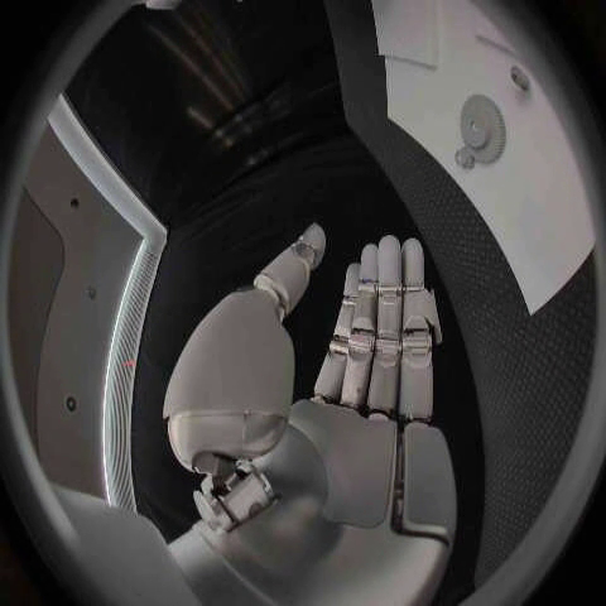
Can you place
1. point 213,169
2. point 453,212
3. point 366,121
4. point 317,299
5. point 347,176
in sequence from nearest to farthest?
point 453,212, point 366,121, point 317,299, point 347,176, point 213,169

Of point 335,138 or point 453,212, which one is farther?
point 335,138

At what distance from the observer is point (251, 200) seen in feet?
3.460

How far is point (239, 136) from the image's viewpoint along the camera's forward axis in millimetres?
999

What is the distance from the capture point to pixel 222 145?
1025mm

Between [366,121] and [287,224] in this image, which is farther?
[287,224]

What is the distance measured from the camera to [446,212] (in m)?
0.197

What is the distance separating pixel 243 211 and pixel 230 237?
0.178 m

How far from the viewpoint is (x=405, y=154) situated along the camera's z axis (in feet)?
0.828

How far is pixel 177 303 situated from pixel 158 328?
0.284 meters

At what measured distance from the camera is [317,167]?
944 mm

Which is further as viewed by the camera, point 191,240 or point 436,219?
point 191,240

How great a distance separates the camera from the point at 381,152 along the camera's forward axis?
1.133ft

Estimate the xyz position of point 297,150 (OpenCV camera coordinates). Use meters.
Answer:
(-0.060, -0.909, 1.087)

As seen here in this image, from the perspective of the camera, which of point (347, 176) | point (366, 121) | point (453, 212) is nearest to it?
point (453, 212)

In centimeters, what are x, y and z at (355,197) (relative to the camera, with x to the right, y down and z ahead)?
(24.7, -42.3, 77.3)

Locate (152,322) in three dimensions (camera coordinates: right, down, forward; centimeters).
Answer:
(-129.9, 12.7, 111.1)

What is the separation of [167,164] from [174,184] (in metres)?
0.206

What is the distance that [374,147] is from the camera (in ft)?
1.226

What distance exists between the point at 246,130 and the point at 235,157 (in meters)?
0.205

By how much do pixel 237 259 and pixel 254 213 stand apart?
0.270 metres

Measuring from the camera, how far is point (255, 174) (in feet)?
3.808

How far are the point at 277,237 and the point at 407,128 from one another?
71.8 cm
